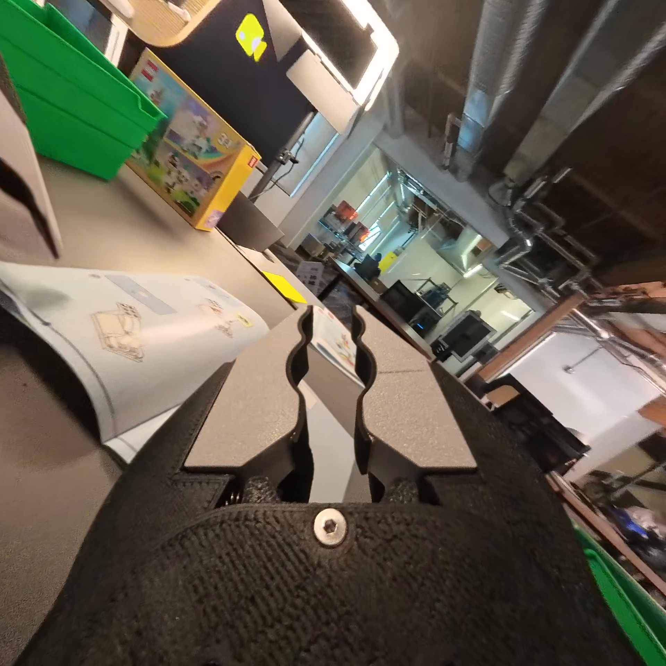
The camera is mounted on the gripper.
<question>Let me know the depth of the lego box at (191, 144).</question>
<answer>0.390 m from the camera.</answer>
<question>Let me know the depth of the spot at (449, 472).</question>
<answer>0.063 m from the camera.</answer>
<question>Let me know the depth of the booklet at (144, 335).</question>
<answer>0.166 m from the camera.</answer>
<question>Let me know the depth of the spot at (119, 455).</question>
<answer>0.127 m from the camera.</answer>
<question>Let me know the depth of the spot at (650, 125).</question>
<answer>2.505 m from the camera.</answer>
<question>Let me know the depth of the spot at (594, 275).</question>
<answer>4.024 m from the camera.</answer>
